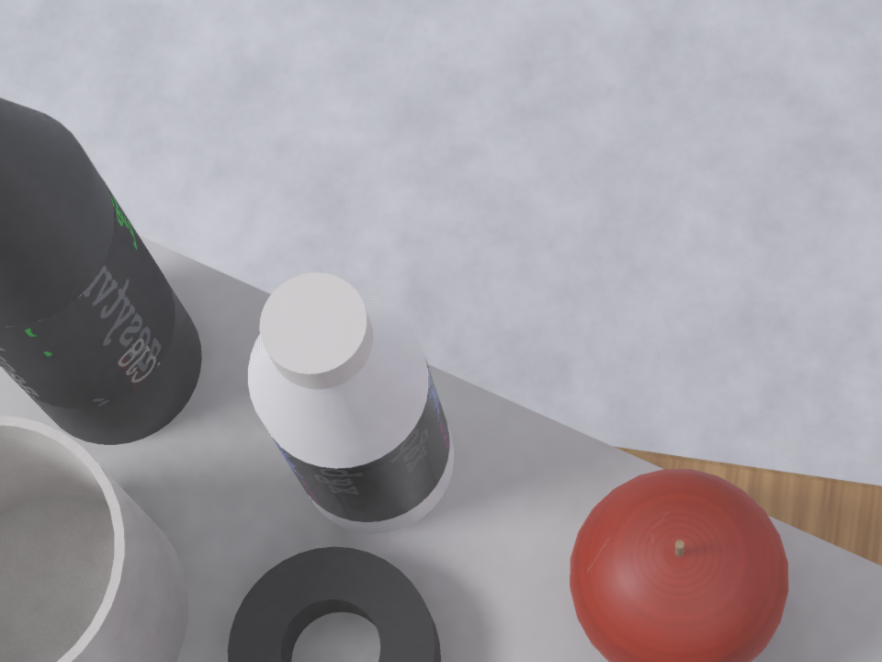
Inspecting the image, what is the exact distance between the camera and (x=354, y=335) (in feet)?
1.708

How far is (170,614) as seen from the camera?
0.608 m

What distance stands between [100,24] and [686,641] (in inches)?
50.23

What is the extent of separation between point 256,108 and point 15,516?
3.466 feet

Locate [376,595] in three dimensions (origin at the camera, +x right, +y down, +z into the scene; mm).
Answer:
(-21, 85, 606)

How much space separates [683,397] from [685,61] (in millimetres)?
307

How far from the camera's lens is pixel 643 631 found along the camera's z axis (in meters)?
0.559

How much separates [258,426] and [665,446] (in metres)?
0.904

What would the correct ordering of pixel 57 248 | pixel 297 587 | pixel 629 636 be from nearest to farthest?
pixel 57 248
pixel 629 636
pixel 297 587

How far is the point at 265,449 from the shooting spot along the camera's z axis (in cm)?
64.8

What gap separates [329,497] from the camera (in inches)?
23.56

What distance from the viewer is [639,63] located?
164.5 cm

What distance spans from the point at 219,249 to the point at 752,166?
1.507 ft

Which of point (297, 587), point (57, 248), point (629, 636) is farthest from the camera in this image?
point (297, 587)

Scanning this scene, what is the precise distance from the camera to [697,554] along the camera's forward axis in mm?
557

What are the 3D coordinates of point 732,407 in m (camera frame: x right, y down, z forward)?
(0.235, 0.062, 1.526)

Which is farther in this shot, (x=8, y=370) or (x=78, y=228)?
(x=8, y=370)

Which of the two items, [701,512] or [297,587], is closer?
[701,512]

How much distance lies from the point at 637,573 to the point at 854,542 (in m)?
0.097

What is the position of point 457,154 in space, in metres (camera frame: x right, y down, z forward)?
(0.014, -0.152, 1.633)

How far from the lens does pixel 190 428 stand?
0.654 metres

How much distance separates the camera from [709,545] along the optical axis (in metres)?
0.558
